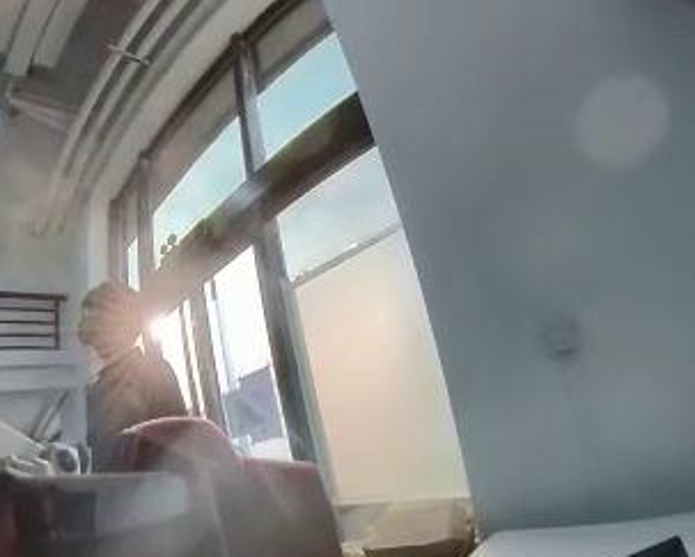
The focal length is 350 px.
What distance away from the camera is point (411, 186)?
1.225m

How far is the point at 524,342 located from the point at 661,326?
372 millimetres

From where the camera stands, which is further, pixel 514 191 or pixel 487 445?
pixel 514 191

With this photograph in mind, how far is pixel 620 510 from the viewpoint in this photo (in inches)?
24.73

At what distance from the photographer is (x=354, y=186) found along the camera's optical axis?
1.788 m

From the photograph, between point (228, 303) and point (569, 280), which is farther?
point (228, 303)

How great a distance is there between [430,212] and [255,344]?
48.80 inches

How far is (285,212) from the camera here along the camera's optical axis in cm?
204.4

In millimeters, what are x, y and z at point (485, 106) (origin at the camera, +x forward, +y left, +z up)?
(1138, -443, 591)

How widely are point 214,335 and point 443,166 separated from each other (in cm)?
170.8

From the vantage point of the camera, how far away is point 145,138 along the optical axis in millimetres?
3350

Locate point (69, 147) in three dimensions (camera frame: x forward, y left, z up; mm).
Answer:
(3168, 2799, 1553)

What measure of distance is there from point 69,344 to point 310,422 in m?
3.655

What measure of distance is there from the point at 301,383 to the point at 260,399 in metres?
0.330

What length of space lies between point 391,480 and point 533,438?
0.750 m

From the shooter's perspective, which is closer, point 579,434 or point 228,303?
point 579,434

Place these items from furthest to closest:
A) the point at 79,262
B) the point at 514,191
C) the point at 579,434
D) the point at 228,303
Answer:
the point at 79,262 → the point at 228,303 → the point at 514,191 → the point at 579,434

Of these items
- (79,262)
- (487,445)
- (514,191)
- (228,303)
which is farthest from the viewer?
(79,262)

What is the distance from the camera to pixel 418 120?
4.174 ft

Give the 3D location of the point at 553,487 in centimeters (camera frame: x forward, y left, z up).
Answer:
(74.4, -58.3, -53.3)

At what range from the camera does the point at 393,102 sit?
1.352 m

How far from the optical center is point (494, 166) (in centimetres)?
107.7

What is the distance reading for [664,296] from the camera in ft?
2.395
